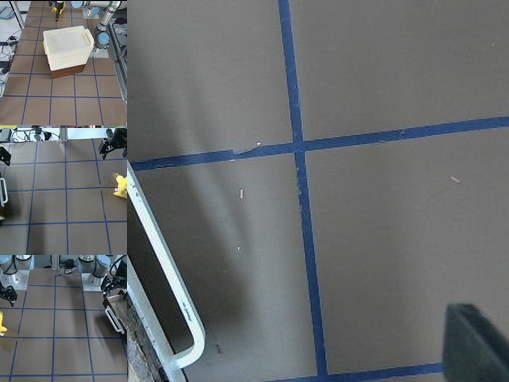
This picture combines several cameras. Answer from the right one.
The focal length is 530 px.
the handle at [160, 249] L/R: left
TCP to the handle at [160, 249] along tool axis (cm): 19.6
